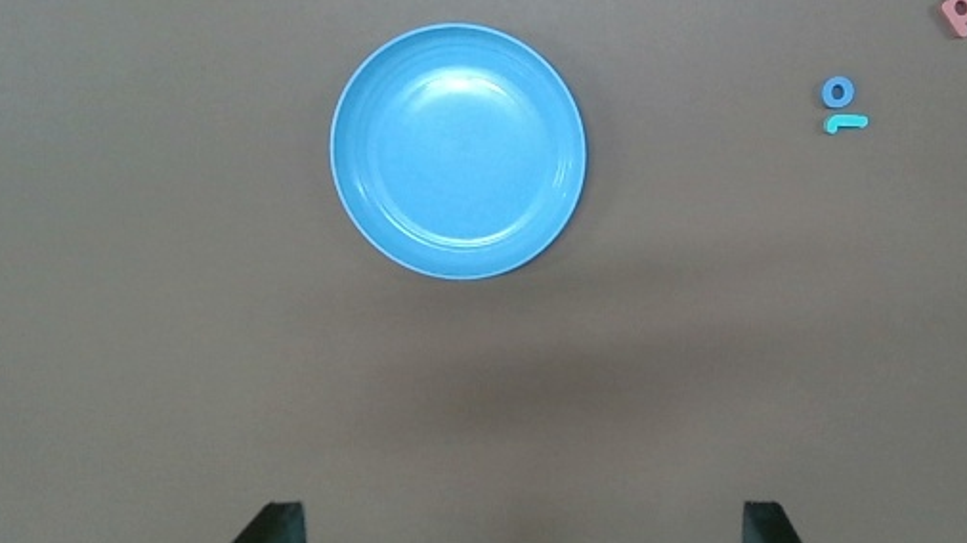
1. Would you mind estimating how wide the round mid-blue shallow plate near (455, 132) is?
It's about 19.7 centimeters across.
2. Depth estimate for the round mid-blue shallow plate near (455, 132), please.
Its depth is about 58.6 centimeters.
